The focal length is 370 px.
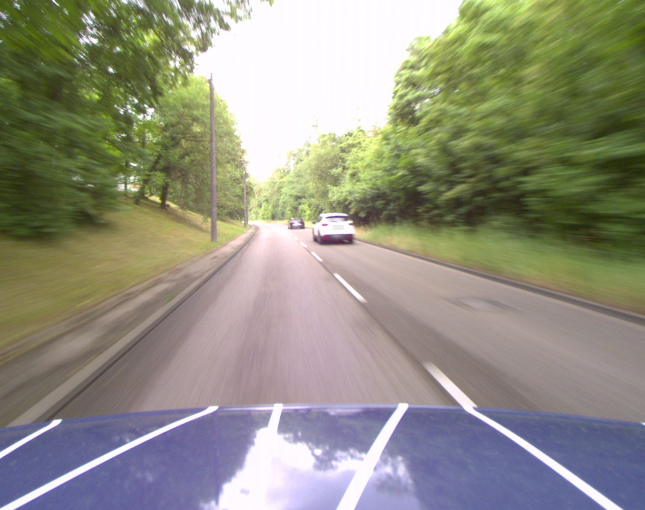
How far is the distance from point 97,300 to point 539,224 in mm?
10764

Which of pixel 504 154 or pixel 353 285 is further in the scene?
pixel 504 154

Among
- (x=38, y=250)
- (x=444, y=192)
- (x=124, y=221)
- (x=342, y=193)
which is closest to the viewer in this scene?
(x=38, y=250)

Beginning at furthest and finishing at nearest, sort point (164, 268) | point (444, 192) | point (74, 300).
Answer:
point (444, 192), point (164, 268), point (74, 300)

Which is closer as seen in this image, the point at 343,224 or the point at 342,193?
the point at 343,224

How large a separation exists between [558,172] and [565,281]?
3071 mm

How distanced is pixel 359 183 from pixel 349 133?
9.12 meters

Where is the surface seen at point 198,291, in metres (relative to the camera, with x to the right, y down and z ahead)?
(-2.88, 0.82, 8.27)

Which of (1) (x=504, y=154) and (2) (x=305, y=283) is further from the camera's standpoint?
(1) (x=504, y=154)

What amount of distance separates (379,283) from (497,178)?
5.10 metres

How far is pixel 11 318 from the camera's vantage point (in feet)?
16.0

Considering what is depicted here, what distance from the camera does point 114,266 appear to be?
913 centimetres

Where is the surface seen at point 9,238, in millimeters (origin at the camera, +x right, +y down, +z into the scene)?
(-6886, -337, 7346)

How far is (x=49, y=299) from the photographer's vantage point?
5.91m

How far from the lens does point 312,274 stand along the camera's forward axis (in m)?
10.7

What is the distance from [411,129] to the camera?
2129 centimetres

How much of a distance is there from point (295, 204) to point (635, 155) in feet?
193

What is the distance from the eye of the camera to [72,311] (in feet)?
18.5

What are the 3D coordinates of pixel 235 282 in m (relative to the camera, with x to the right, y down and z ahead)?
(-2.39, 0.71, 9.75)

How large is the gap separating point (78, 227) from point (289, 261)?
7.24 m

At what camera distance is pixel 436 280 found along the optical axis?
950 cm

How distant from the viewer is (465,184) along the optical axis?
12.9 metres

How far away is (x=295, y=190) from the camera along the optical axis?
6828 centimetres
